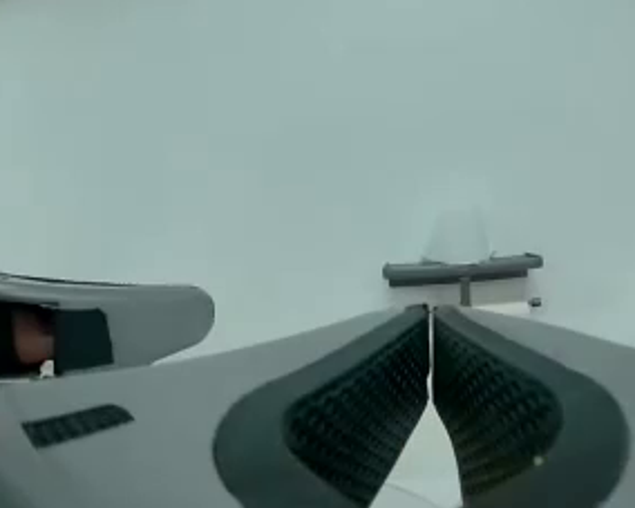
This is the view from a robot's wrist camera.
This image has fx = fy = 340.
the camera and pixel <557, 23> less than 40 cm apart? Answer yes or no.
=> no
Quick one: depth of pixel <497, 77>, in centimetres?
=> approximately 64.8 cm
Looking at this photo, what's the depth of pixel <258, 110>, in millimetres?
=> approximately 832 mm
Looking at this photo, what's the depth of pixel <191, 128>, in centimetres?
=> approximately 89.5 cm
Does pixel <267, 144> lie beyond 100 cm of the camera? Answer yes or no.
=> no
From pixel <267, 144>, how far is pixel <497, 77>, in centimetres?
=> approximately 59.8 cm
